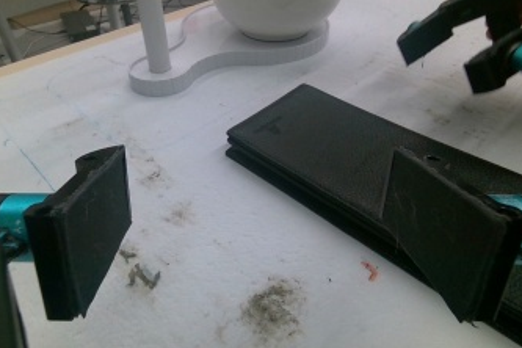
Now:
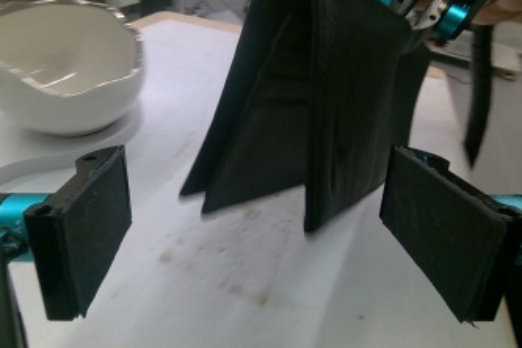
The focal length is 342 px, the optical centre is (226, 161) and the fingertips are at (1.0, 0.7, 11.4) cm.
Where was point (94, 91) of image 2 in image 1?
out of view
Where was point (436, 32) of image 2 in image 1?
out of view
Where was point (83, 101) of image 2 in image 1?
[293, 1]
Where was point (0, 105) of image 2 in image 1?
[221, 8]
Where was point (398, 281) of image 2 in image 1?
out of view
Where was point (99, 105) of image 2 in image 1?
[301, 11]
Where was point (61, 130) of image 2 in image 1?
[265, 32]
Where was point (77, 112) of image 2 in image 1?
[285, 12]
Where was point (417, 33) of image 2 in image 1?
out of view
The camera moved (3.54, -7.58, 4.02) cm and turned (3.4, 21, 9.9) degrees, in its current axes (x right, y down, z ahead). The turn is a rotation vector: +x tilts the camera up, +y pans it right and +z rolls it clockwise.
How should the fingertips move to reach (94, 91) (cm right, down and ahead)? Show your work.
Match in image 1: out of view, so can't triangulate
Depth by eye: about 26.3 cm
Right of the camera = (x - centre x) * depth / focal length = (94 - 226) * 26.3 / 342 = -10.2 cm
Down from the camera = (y - centre y) * depth / focal length = (91 - 161) * 26.3 / 342 = -5.4 cm
Offset = (right, down, depth) - fingertips = (-10.2, -5.4, 26.3) - (1.0, 0.7, 11.4) = (-11.2, -6.1, 14.9) cm
Between the fingers? no
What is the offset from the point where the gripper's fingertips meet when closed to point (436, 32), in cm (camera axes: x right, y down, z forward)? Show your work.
Match in image 1: out of view, so can't triangulate
Depth by eye: about 18.5 cm
Right of the camera: about 11.5 cm
Down from the camera: about -7.1 cm
Offset = (right, down, depth) - fingertips = (11.5, -7.1, 18.5) - (1.0, 0.7, 11.4) = (10.5, -7.8, 7.1) cm
Between the fingers? no
